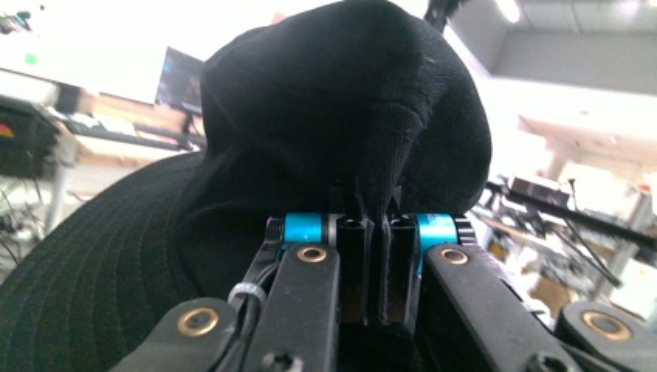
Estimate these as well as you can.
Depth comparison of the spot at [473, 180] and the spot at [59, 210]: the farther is the spot at [59, 210].
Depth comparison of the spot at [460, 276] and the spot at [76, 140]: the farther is the spot at [76, 140].
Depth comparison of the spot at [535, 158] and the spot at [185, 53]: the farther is the spot at [535, 158].
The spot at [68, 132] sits one hundred twenty-eight centimetres from the camera.
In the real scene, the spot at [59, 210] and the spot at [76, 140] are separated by fifty-six centimetres, point to point.
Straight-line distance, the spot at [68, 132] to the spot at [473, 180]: one hundred fifty-eight centimetres.
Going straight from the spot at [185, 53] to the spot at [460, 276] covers two hundred seven centimetres.
